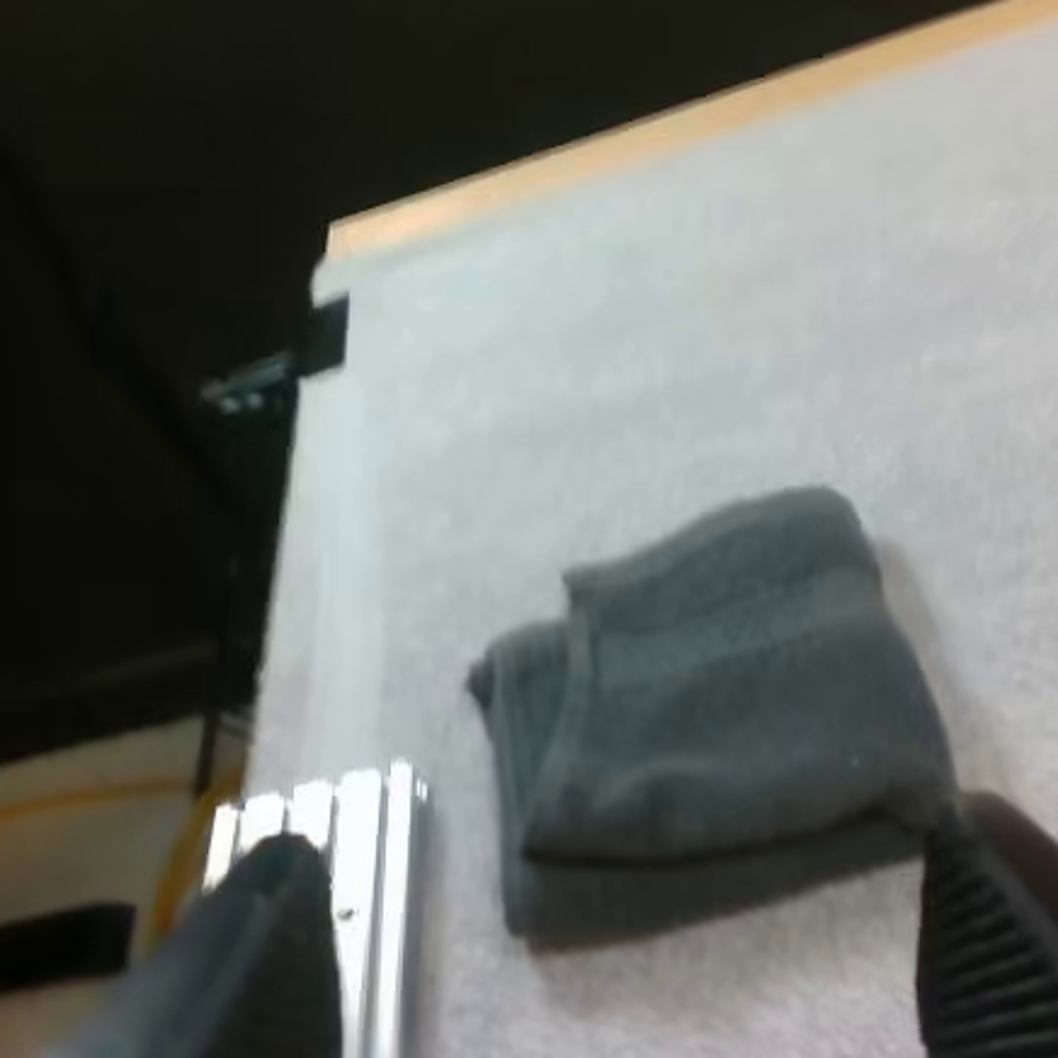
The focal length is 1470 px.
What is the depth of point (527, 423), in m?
0.704
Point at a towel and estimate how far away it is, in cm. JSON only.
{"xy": [719, 741], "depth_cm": 50.0}
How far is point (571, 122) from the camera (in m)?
1.141
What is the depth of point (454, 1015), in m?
0.478
